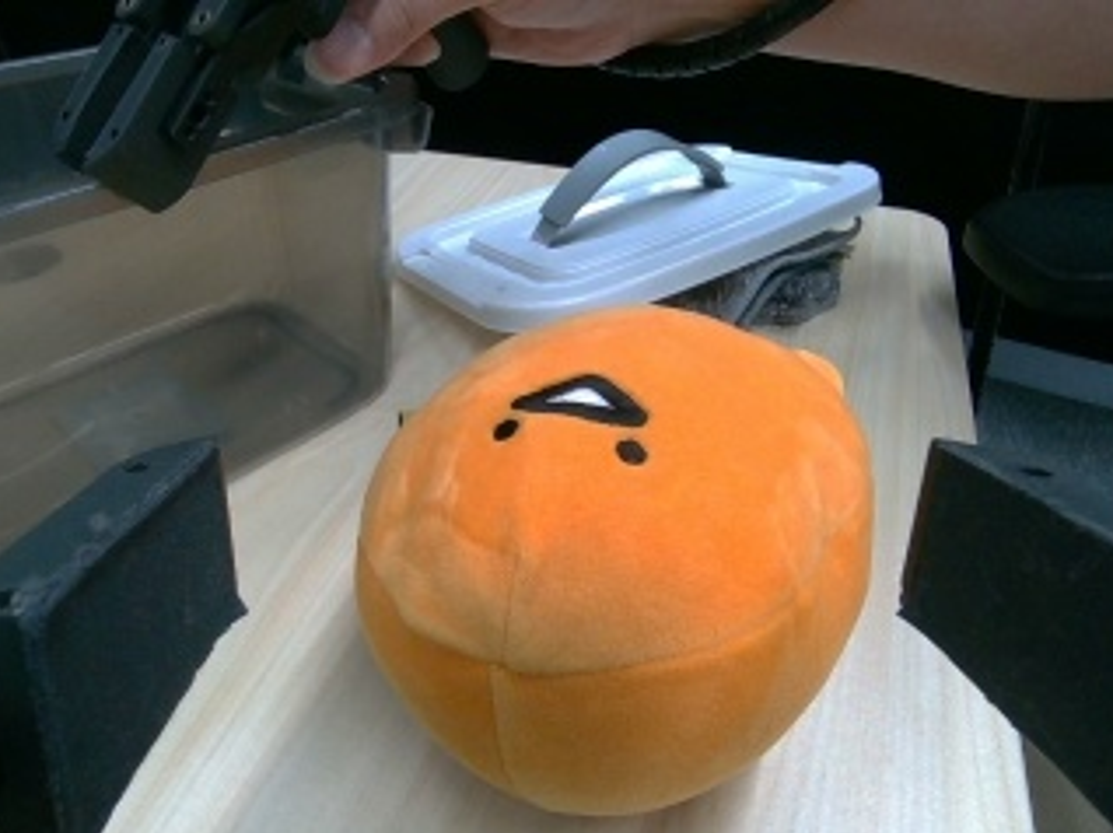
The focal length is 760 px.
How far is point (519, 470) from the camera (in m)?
0.146
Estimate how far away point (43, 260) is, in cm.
21.7
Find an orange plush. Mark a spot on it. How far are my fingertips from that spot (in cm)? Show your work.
Where the fingertips would meet: at (565, 471), depth ≈ 11.4 cm
Orange plush: at (617, 554), depth ≈ 13.4 cm
Forward = object depth - fingertip depth = 13.4 - 11.4 = 2.0 cm
Right of the fingertips ≈ 1.1 cm
Down from the fingertips ≈ 1.6 cm
Straight-line distance = √(forward² + right² + down²) = √(2.0² + 1.1² + 1.6²) = 2.8 cm
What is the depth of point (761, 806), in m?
0.196
